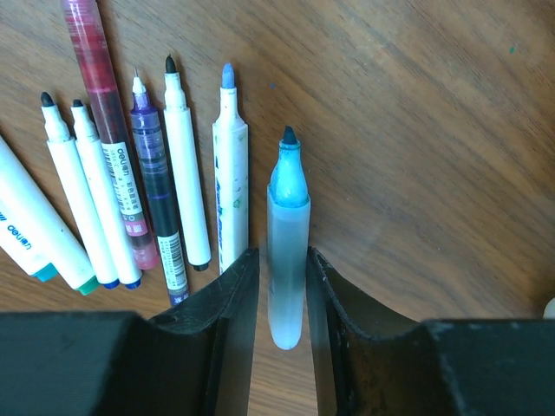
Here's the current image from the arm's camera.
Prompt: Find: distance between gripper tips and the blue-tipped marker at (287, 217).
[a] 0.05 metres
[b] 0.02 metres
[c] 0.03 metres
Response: [c] 0.03 metres

